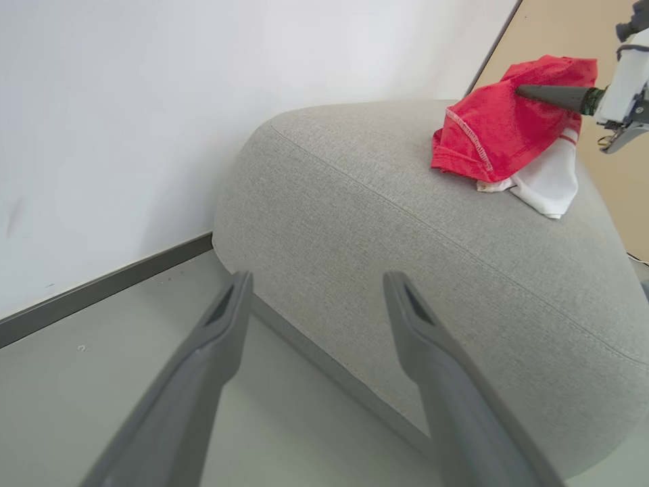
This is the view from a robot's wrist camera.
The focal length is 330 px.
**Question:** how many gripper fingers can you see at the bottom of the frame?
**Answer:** There are two fingers visible at the bottom.

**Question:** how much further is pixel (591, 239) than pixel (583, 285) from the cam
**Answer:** 6.7 cm

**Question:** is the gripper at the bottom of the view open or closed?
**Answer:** it's open

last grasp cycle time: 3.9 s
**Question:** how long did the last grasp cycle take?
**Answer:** 3.9 s

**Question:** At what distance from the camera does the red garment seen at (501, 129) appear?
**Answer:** 34.9 cm

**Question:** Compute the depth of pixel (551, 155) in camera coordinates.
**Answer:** 36.4 cm

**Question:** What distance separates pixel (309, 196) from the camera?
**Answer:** 37.1 cm

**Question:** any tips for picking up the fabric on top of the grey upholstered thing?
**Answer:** Pinch a loose fold and lift gently so it doesn't snag or drop.

